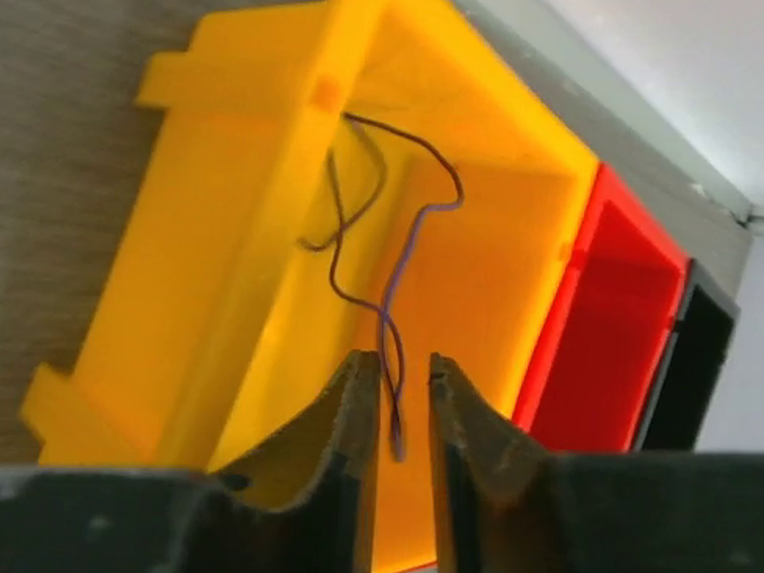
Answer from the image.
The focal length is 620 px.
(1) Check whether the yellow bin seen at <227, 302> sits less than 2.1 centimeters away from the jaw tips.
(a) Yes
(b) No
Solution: (b) No
